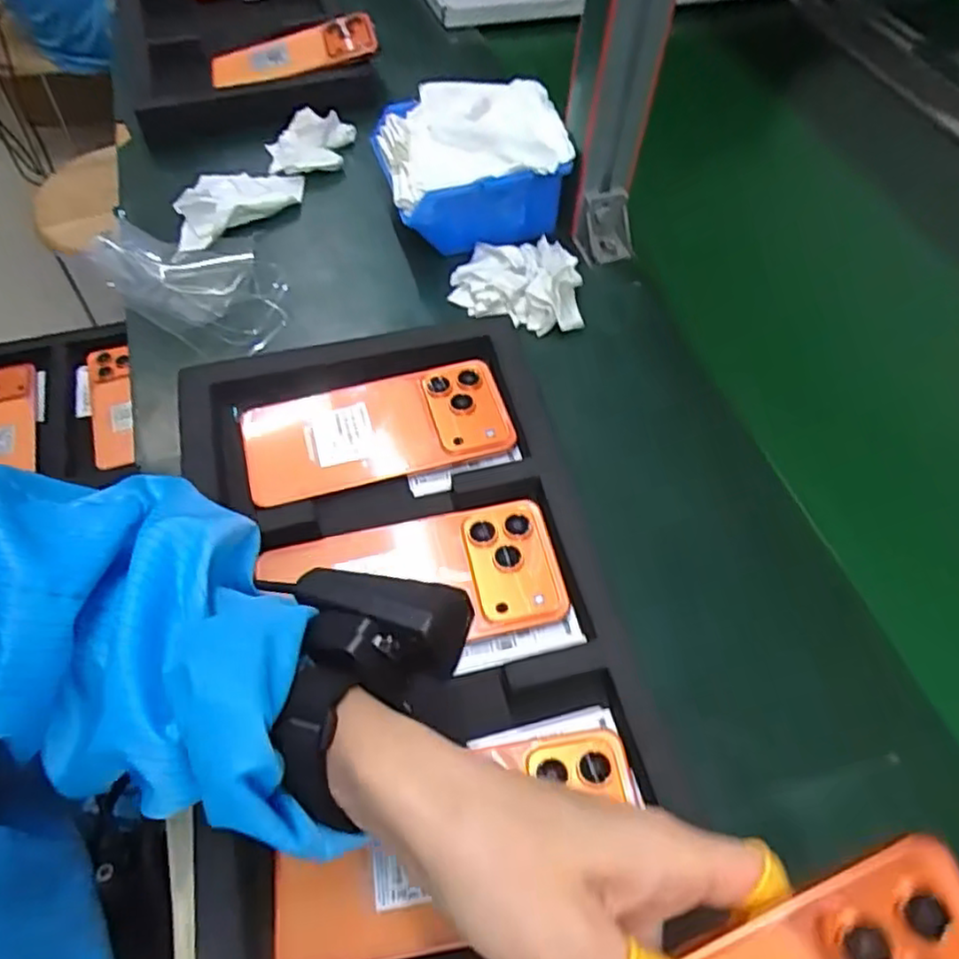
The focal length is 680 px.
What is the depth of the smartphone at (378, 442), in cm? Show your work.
Opposite edges: (245, 461), (505, 402)
Physical size parallel to the image plane ~ 17.1 cm
Size in the image = sqrt((505 - 245)**2 + (461 - 402)**2) = 267 px
Distance = focal length * physical size / size in the image = 680 * 17.1 / 267 = 43.6 cm
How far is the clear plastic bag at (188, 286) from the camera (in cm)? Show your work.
Opposite edges: (100, 235), (273, 339)
Physical size parallel to the image plane ~ 15.5 cm
Size in the image = sqrt((273 - 100)**2 + (339 - 235)**2) = 202 px
Distance = focal length * physical size / size in the image = 680 * 15.5 / 202 = 52.2 cm
